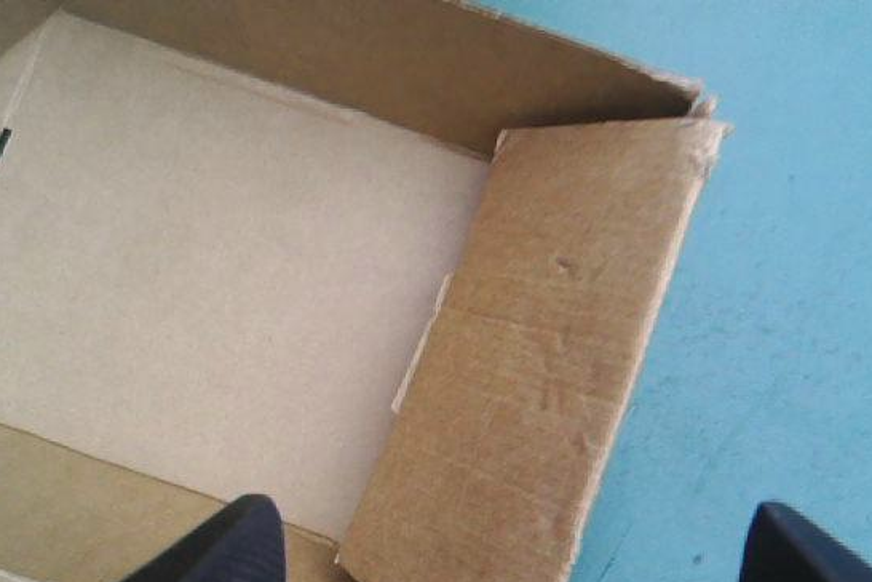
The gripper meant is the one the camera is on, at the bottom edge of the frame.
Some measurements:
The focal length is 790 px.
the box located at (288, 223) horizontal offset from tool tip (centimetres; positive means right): -9.7
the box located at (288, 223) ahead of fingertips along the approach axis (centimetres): 23.9
